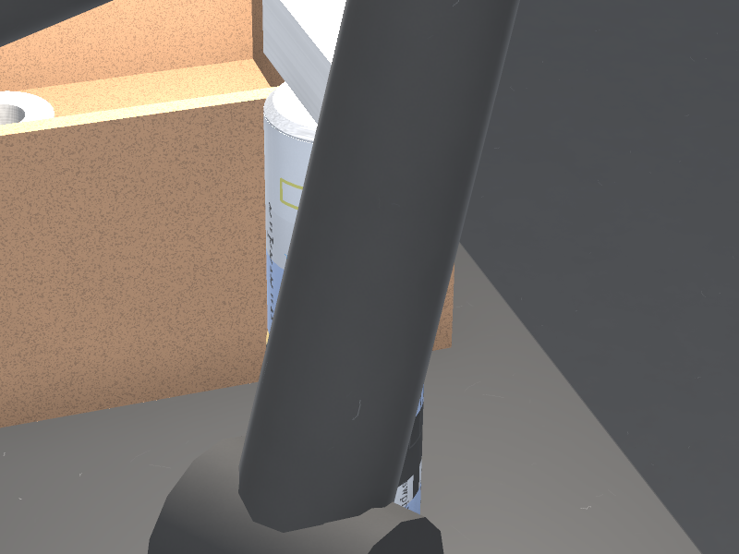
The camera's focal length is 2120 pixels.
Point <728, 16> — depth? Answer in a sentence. Along the camera's viewing axis, point <728, 16> is 146.9 inches out.
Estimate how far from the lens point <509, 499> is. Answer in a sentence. Relative to the camera, point <509, 499> sits at a depth of 41.6 inches.
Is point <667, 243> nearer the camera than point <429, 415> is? no
